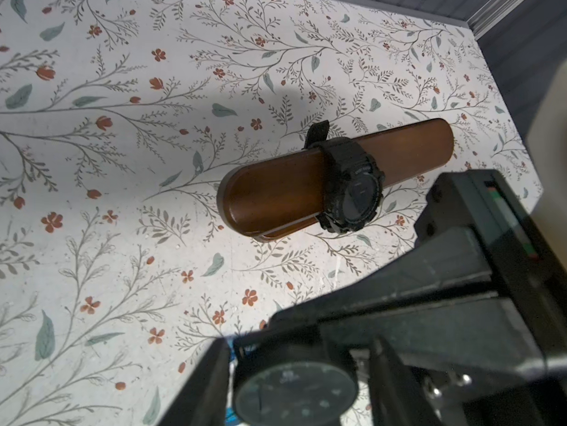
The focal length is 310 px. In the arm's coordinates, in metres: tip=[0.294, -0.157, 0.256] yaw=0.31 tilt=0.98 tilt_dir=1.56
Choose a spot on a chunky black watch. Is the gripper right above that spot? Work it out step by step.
Chunky black watch: at (354, 194)
Going straight down, the gripper lands at: (293, 352)
Error right in the picture ≈ 0.080 m
Error up in the picture ≈ 0.090 m
Picture right, in the arm's axes = (cos(yaw), sin(yaw)) = (cos(0.31), sin(0.31)) = (0.952, 0.305)
Picture up, in the arm's axes = (-sin(yaw), cos(yaw)) = (-0.305, 0.952)
Move = error right · picture right + error up · picture up = 0.080 · (0.952, 0.305) + 0.090 · (-0.305, 0.952) = (0.049, 0.110) m
New position = tip + move = (0.294, -0.157) + (0.049, 0.110) = (0.343, -0.047) m
Length of the move = √(0.049² + 0.110²) = 0.120 m
Lined up (within 0.02 m)? 0.120 ≥ 0.02, so no
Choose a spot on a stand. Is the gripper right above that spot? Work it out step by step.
Stand: at (283, 194)
Going straight down, the gripper lands at: (293, 352)
Error right in the picture ≈ 0.029 m, ignoring height (the point only appears left of the landing spot because of the viewpoint)
Error up in the picture ≈ 0.084 m
Picture right, in the arm's axes = (cos(yaw), sin(yaw)) = (cos(0.31), sin(0.31)) = (0.952, 0.305)
Picture up, in the arm's axes = (-sin(yaw), cos(yaw)) = (-0.305, 0.952)
Move = error right · picture right + error up · picture up = 0.029 · (0.952, 0.305) + 0.084 · (-0.305, 0.952) = (0.002, 0.089) m
New position = tip + move = (0.294, -0.157) + (0.002, 0.089) = (0.296, -0.068) m
Length of the move = √(0.002² + 0.089²) = 0.089 m
Lined up (within 0.02 m)? 0.089 ≥ 0.02, so no
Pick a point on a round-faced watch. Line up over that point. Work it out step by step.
Round-faced watch: at (294, 394)
Going straight down, the gripper lands at: (293, 352)
Error right in the picture ≈ 0.000 m
Error up in the picture ≈ -0.010 m
Picture right, in the arm's axes = (cos(yaw), sin(yaw)) = (cos(0.31), sin(0.31)) = (0.952, 0.305)
Picture up, in the arm's axes = (-sin(yaw), cos(yaw)) = (-0.305, 0.952)
Move = error right · picture right + error up · picture up = 0.000 · (0.952, 0.305) + (-0.010) · (-0.305, 0.952) = (0.003, -0.010) m
New position = tip + move = (0.294, -0.157) + (0.003, -0.010) = (0.297, -0.167) m
Length of the move = √(0.003² + (-0.010)²) = 0.010 m
Lined up already (within 0.02 m)? 0.010 < 0.02, so yes
